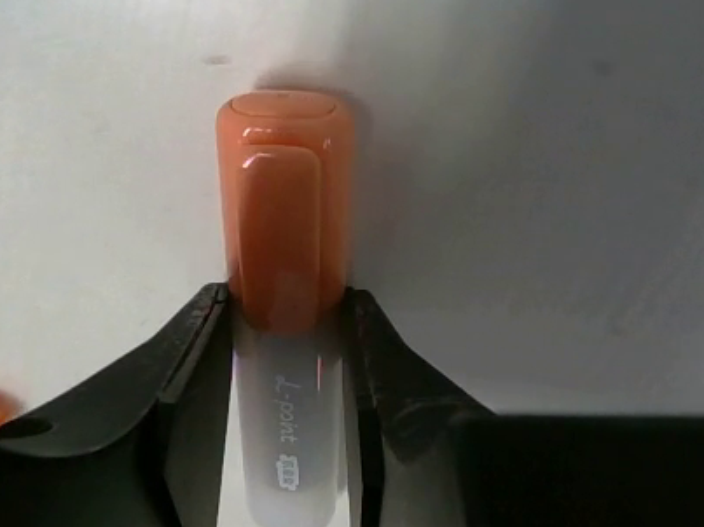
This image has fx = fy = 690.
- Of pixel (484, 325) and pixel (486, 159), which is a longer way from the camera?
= pixel (484, 325)
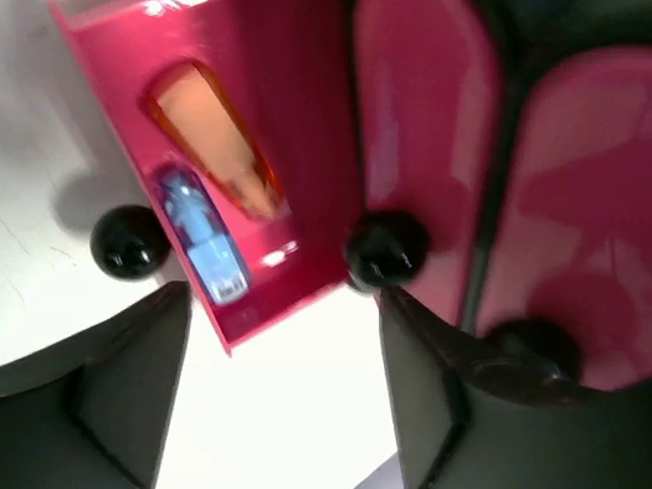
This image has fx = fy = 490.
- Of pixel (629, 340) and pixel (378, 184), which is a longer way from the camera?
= pixel (378, 184)
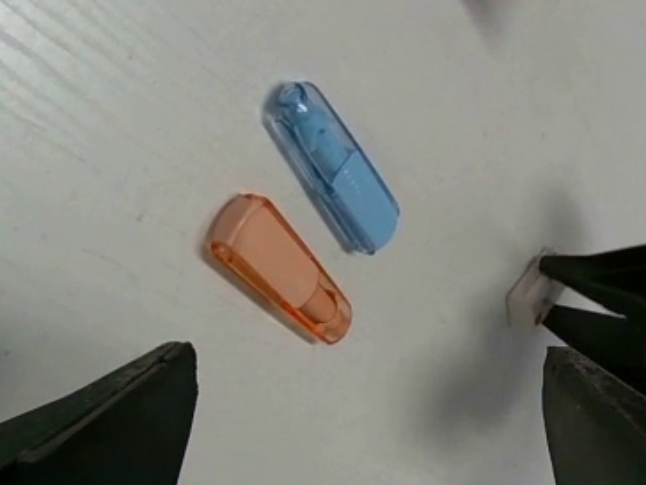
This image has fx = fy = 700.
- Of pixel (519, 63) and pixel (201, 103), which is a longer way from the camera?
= pixel (519, 63)
